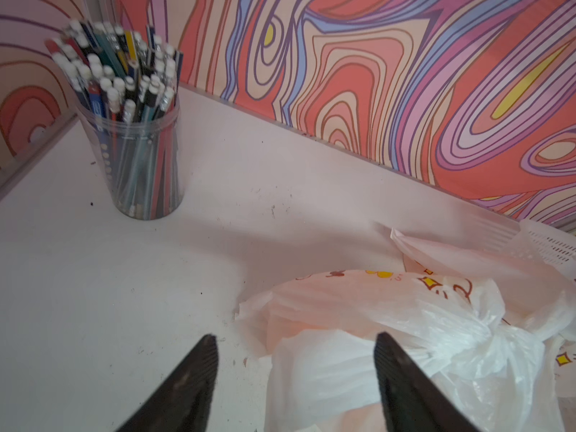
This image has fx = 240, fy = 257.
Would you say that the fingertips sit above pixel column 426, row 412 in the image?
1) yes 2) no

1

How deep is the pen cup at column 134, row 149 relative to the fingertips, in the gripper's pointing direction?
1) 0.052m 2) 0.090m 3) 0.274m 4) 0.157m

4

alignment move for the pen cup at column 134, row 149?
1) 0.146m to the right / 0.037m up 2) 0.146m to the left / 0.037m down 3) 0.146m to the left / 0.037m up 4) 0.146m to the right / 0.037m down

3

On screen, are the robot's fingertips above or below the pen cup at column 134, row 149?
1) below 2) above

1

